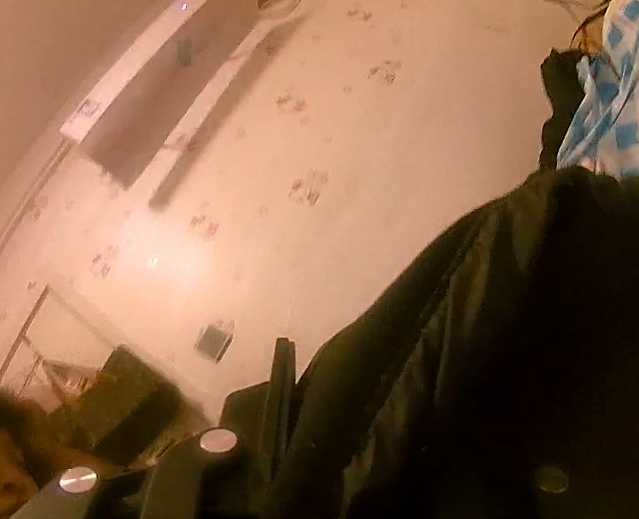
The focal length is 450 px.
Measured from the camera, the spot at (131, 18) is 1819 mm away.
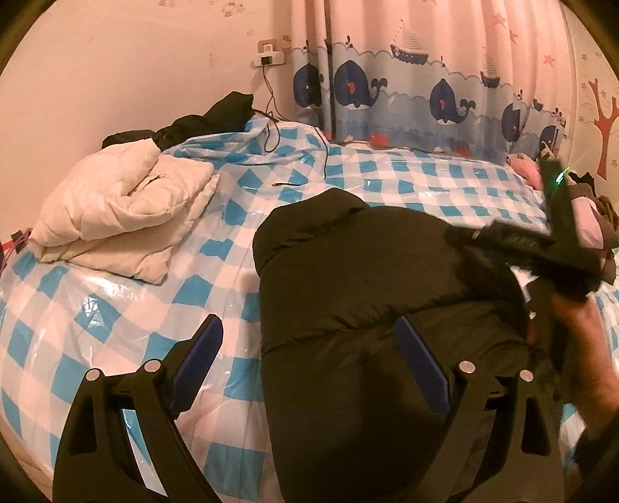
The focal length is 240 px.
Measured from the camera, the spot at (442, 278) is 166 mm away.
